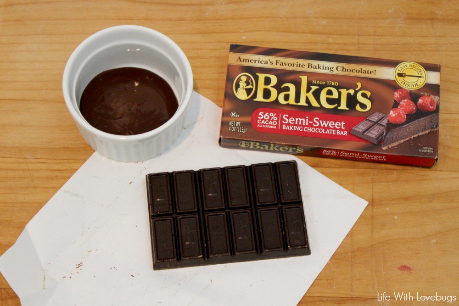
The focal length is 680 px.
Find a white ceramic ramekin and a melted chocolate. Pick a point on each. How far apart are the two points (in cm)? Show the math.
White ceramic ramekin: pixel (128, 55), depth: about 49.9 cm
Melted chocolate: pixel (127, 101), depth: about 49.5 cm
Difference in the image plane: about 3.3 cm
Depth difference = 49.9 - 49.5 = 0.4 cm
Distance = sqrt(difference in the image plane^2 + depth difference^2) = sqrt(3.3^2 + 0.4^2) = 3.3 cm
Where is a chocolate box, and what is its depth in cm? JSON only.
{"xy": [332, 105], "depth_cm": 51.7}
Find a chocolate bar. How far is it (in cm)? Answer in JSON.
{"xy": [226, 214], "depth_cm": 49.9}
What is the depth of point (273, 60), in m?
0.527
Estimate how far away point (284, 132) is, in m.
0.510
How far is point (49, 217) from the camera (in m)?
0.499
